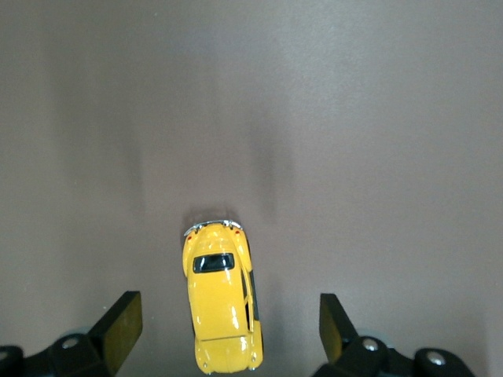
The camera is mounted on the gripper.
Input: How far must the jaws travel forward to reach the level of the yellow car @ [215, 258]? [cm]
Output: Along the tool axis, the yellow car sits beyond the tool tip by 3.2 cm.
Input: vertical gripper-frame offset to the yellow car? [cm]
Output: In the wrist view, the vertical jog that puts the tool tip in line with the yellow car is 1.2 cm up.
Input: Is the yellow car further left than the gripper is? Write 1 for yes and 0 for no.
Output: 1
